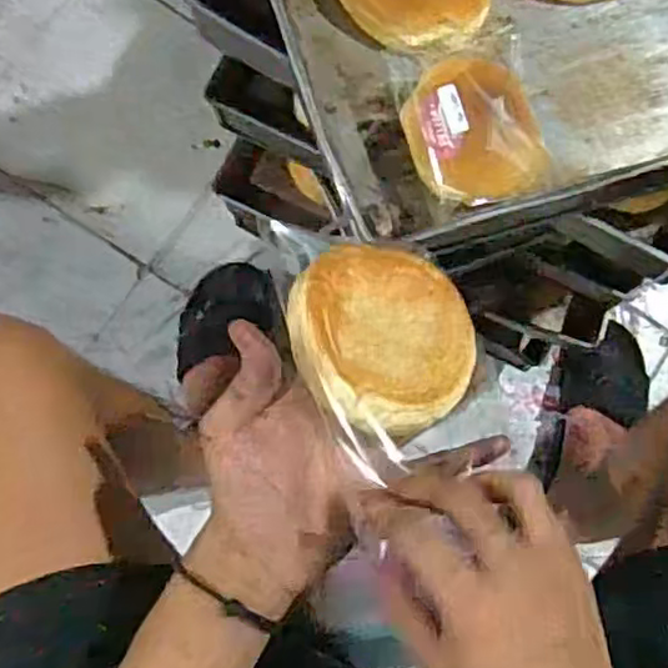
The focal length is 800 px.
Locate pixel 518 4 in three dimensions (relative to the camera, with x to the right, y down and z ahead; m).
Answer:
(0.136, -0.237, 0.568)

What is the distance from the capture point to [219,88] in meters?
0.696

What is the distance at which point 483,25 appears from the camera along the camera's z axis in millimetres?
556

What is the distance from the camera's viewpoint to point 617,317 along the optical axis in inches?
39.49

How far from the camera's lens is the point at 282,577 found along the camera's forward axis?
389 millimetres

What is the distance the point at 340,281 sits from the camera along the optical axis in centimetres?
42.3

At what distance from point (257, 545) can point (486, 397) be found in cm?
68.1

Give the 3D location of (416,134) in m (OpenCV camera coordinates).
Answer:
(0.056, -0.129, 0.515)

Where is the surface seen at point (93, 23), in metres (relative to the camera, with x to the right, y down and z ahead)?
(-0.319, -0.423, 1.144)

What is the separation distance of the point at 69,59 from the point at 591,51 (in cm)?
81.1

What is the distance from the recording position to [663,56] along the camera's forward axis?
0.563 metres

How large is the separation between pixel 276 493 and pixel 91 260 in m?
0.778

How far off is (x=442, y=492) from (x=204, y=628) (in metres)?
0.125

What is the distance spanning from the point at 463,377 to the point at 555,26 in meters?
0.300

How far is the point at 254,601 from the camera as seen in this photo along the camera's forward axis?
0.386m

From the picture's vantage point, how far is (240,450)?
1.250 feet

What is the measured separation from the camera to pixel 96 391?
2.035ft
